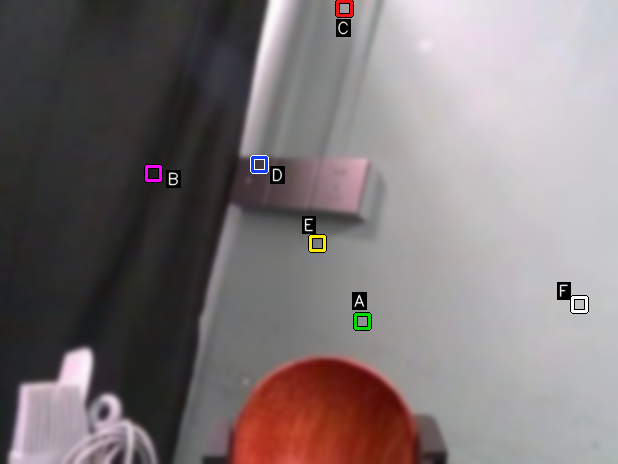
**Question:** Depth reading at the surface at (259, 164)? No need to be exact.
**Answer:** Approximately 879 millimetres

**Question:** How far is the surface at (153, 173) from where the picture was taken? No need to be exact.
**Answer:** Approximately 848 millimetres

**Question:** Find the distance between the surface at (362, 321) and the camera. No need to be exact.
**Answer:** Approximately 751 millimetres

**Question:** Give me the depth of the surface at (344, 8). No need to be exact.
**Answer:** Approximately 928 millimetres

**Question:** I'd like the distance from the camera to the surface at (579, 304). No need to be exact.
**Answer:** Approximately 613 millimetres

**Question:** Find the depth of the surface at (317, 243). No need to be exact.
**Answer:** Approximately 826 millimetres

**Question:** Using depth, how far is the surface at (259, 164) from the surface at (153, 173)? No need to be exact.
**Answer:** Approximately 177 millimetres

